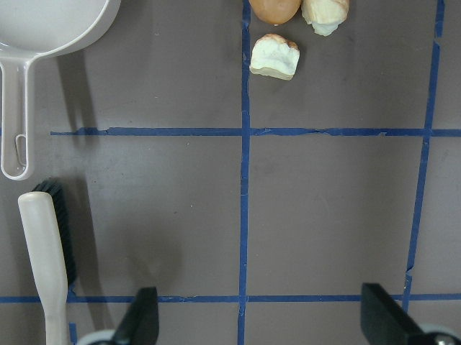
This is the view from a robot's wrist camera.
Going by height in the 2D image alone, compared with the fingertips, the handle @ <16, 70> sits higher.
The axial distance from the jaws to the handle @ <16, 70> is 20.9 centimeters.
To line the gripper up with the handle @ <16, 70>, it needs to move 24.0 centimeters to the left.
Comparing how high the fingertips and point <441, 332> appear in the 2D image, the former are higher.
